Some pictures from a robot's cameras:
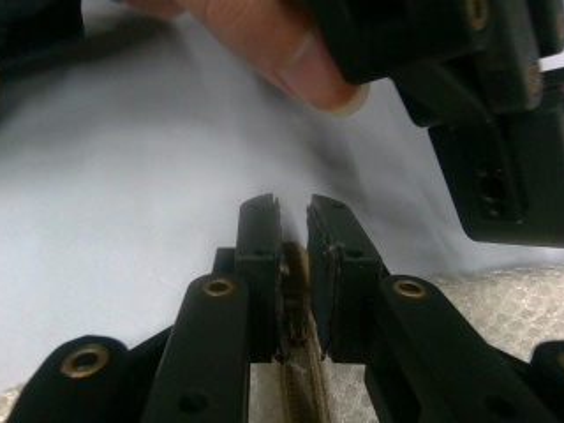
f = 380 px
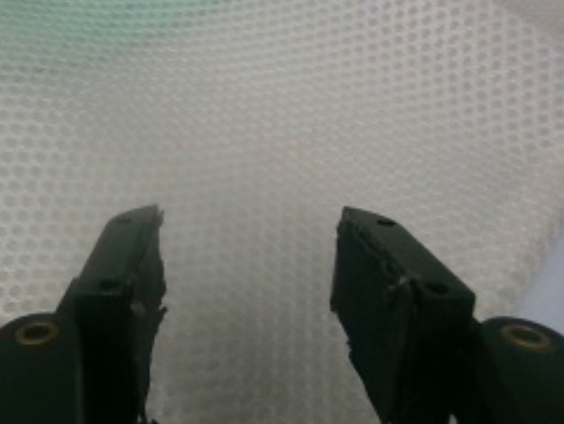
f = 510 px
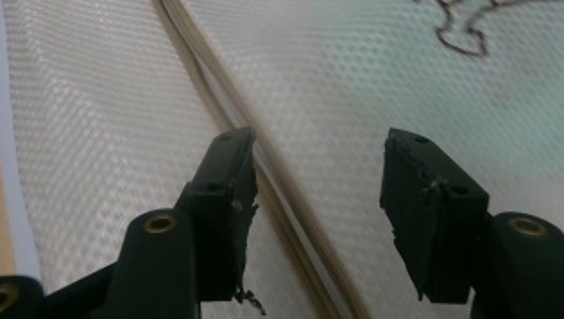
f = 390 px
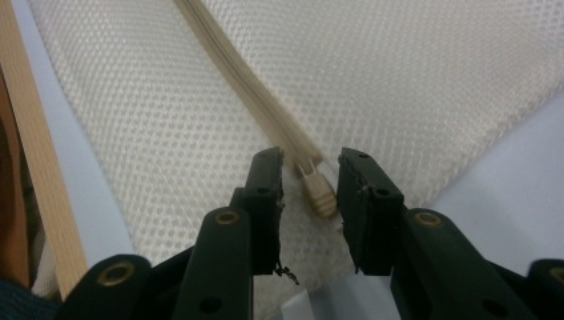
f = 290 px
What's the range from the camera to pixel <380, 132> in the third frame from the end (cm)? 17.1
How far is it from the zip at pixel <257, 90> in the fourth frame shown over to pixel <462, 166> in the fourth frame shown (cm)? 9.2
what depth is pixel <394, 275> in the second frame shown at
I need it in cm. 8.1
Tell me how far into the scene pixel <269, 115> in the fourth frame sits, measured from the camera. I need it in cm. 11.8
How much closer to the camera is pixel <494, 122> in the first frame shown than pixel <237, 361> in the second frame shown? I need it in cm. 5.1
